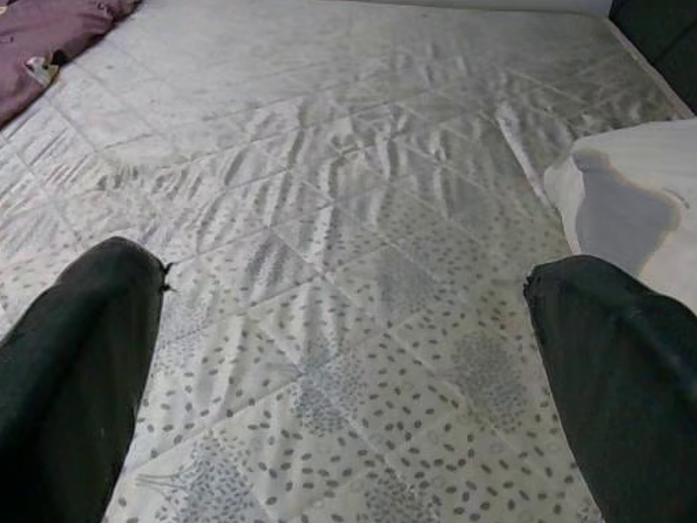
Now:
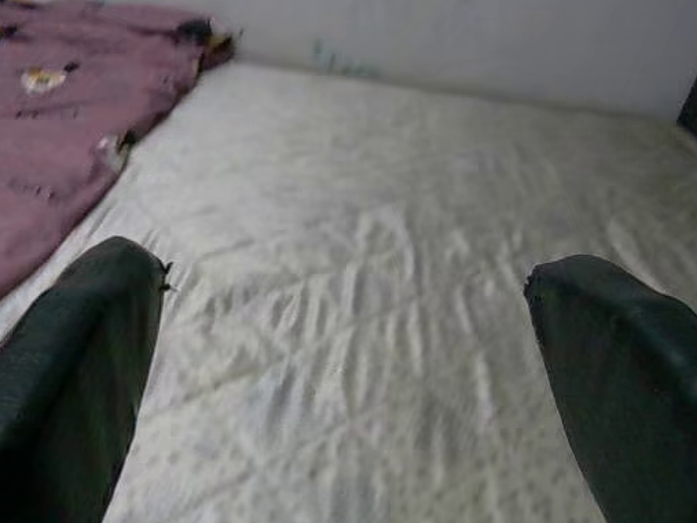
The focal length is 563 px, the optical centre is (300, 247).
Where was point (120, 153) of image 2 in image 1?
[48, 69]
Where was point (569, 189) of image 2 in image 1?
[471, 78]
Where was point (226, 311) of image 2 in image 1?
[116, 186]
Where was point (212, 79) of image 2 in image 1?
[152, 3]
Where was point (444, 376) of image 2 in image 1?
[292, 225]
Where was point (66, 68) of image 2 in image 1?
[9, 1]
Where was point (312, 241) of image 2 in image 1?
[206, 131]
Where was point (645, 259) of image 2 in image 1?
[522, 132]
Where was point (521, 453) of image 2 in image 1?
[340, 276]
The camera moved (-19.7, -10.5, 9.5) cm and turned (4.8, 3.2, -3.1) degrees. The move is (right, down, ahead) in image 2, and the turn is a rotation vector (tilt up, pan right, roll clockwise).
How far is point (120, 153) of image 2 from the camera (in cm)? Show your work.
Same point in image 1: (48, 69)
Lens distortion: small
With the camera's turn undone = (48, 69) rotated by (-4.8, -3.2, 3.1) degrees = (25, 102)
Shift in x = 25 − 120 = -95 px
Pixels from centre = 25 − 300 = -275 px
Depth = (focal length × move right − pixels from centre × move ahead) / shift = (563 × (-19.7) − (-275) × 9.5) / (-95) = (-11091.1 − (-2612.5)) / (-95) = -8478.6 / (-95) = 89.2 cm
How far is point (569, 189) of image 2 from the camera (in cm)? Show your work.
Same point in image 1: (471, 78)
Lens distortion: small
With the camera's turn undone = (471, 78) rotated by (-4.8, -3.2, 3.1) degrees = (441, 139)
Shift in x = 441 − 569 = -128 px
Pixels from centre = 441 − 300 = 141 px
Depth = (focal length × move right − pixels from centre × move ahead) / shift = (563 × (-19.7) − 141 × 9.5) / (-128) = (-11091.1 − 1339.5) / (-128) = -12430.6 / (-128) = 97.1 cm
